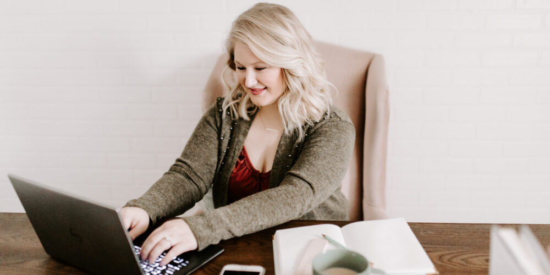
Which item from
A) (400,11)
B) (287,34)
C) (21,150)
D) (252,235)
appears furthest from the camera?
(21,150)

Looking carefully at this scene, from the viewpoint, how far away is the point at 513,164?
1.86m

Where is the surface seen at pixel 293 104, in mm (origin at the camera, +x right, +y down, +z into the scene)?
(56, -99, 1266)

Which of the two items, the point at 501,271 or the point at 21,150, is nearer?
the point at 501,271

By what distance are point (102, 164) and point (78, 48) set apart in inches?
22.1

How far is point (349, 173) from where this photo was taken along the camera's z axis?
4.97 ft

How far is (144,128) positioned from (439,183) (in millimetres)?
1391

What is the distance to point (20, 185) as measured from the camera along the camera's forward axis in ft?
2.66

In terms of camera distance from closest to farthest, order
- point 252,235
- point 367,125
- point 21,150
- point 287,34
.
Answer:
1. point 252,235
2. point 287,34
3. point 367,125
4. point 21,150

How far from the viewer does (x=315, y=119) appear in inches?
50.0

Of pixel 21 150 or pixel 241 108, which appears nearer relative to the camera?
pixel 241 108

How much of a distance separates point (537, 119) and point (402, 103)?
571 millimetres

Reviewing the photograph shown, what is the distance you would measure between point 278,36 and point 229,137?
14.5 inches

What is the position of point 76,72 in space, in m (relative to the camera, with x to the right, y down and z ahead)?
(-0.90, -0.30, 1.90)

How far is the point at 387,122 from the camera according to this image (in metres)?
1.41

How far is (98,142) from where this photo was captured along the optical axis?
2008 millimetres

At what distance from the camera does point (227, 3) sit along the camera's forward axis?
174 cm

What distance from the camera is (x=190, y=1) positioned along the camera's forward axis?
175 cm

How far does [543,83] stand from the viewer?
5.69 ft

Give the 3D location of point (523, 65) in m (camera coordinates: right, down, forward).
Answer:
(1.02, -0.29, 1.72)

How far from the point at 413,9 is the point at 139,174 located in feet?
4.73

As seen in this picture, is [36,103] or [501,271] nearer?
[501,271]

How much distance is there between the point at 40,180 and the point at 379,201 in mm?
1673
